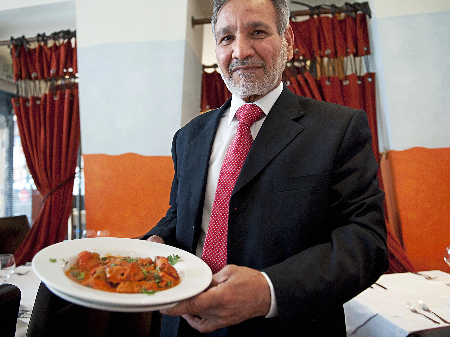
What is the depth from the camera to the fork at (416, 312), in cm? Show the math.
Edges: (406, 302), (438, 324)
Real size parallel to the image plane ≈ 16.6 cm
Size in pixels = √((438 - 406)² + (324 - 302)²) = 39 px
Focal length ≈ 320 px
Distance = focal length · real size / size in pixels = 320 · 16.6 / 39 = 136.2 cm
